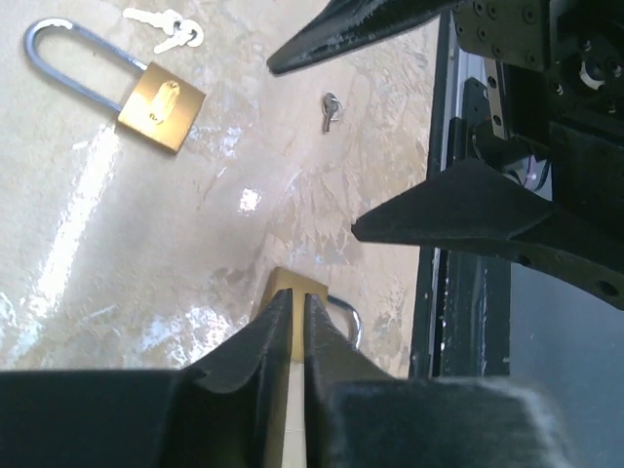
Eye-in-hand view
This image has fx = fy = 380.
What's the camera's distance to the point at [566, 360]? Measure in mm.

507 mm

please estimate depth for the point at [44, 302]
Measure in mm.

231 mm

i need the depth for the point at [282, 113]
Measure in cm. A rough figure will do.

35 cm

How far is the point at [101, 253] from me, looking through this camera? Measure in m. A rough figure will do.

0.25 m

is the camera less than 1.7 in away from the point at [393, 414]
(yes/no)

yes

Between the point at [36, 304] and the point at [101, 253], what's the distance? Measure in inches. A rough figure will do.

2 in

